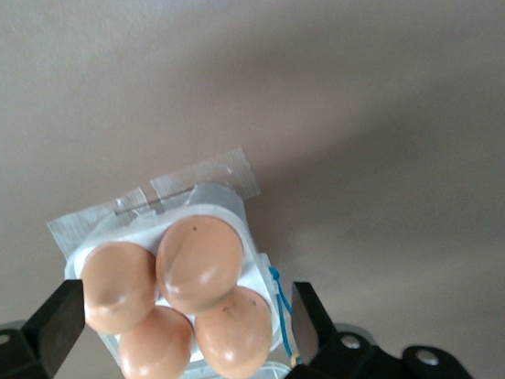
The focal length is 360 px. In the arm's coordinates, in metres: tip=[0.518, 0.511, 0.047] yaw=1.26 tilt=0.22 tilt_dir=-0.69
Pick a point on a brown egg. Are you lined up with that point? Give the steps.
Brown egg: at (198, 262)
Where the gripper would land: (191, 289)
Gap right in the image ≈ 0.004 m
Gap up in the image ≈ 0.015 m
Image right, in the arm's axes = (cos(yaw), sin(yaw)) = (cos(1.26), sin(1.26)) = (0.306, 0.952)
Image up, in the arm's axes = (-sin(yaw), cos(yaw)) = (-0.952, 0.306)
Move = gap right × image right + gap up × image up = 0.004 × (0.306, 0.952) + 0.015 × (-0.952, 0.306) = (-0.013, 0.008) m
Goal = tip + move = (0.518, 0.511) + (-0.013, 0.008) = (0.505, 0.519) m
Distance to move = √((-0.013)² + 0.008²) = 0.015 m
Lined up (within 0.02 m)? 0.015 < 0.02, so yes
